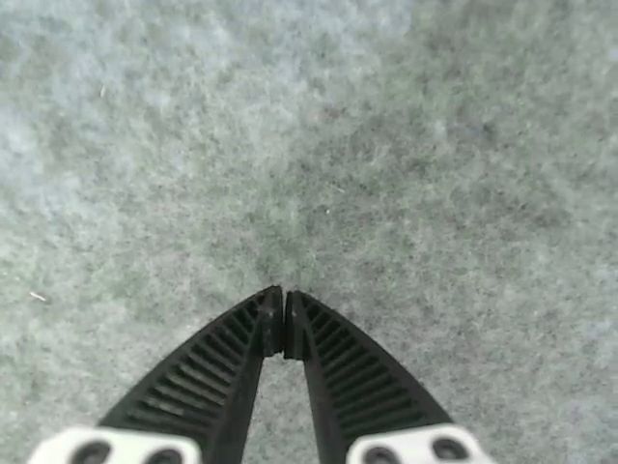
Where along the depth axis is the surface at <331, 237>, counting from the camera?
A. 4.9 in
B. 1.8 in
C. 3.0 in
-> A
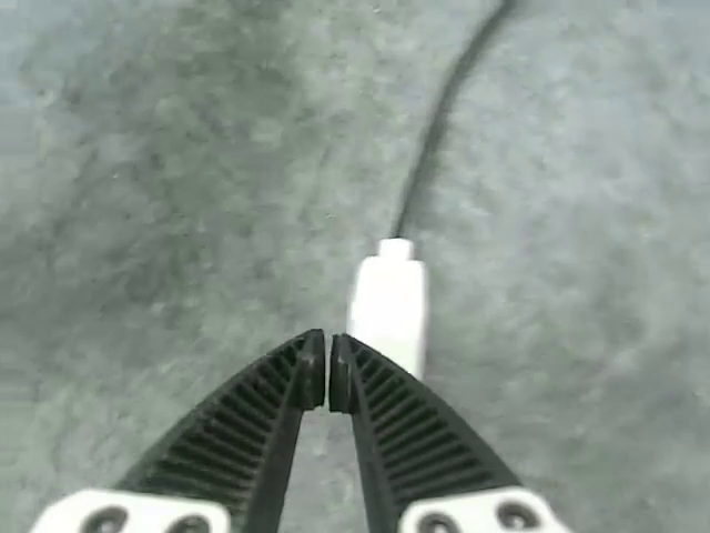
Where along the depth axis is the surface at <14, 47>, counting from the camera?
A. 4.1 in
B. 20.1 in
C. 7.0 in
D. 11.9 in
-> C
